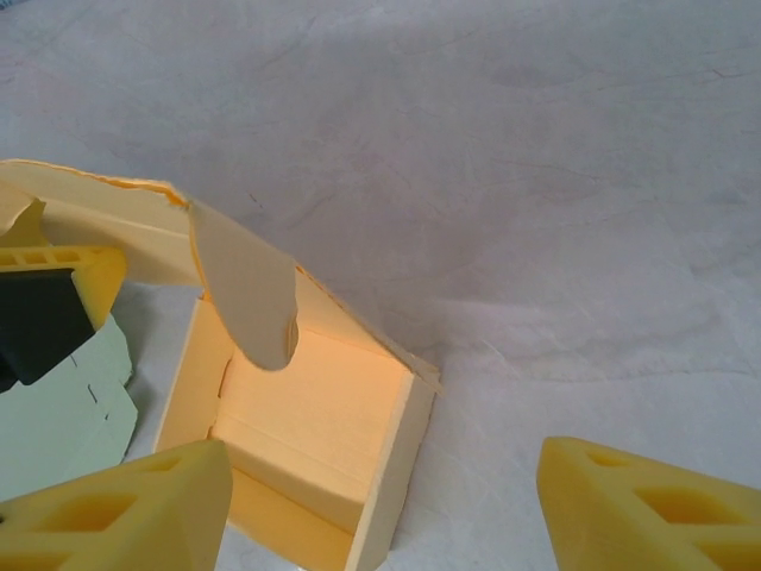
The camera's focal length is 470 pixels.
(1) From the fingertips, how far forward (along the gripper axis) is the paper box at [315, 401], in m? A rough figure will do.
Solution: 0.15
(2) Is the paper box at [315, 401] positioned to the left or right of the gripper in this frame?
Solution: left
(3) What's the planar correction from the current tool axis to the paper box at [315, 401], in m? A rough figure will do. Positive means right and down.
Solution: [-0.04, 0.11]
